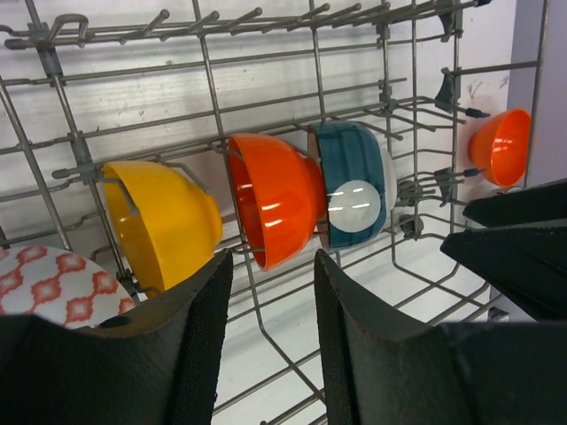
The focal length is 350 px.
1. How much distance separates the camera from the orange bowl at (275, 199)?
about 23cm
